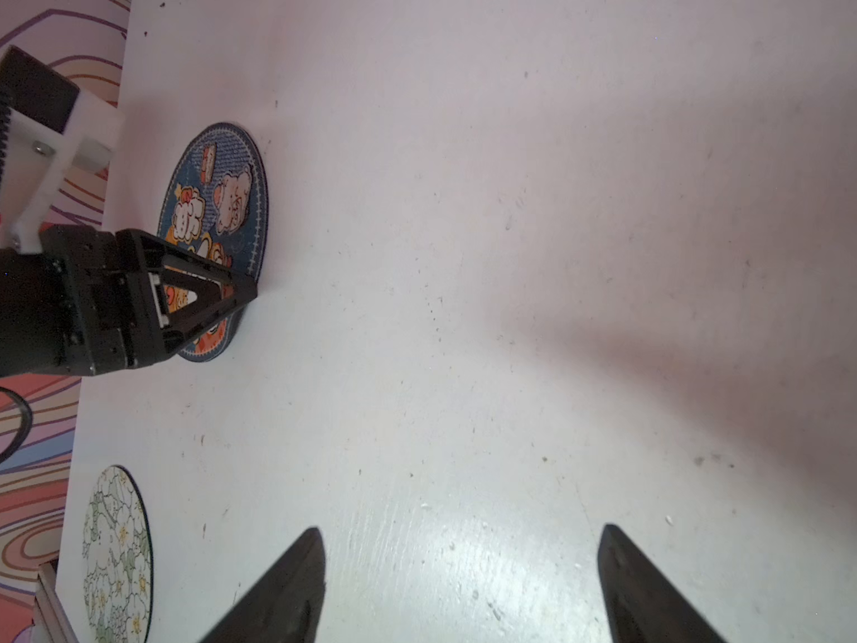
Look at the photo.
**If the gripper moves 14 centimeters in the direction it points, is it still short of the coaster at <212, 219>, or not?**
Yes

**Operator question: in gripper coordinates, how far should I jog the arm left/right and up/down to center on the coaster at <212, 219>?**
Move 21.3 centimeters left and 2.8 centimeters up.

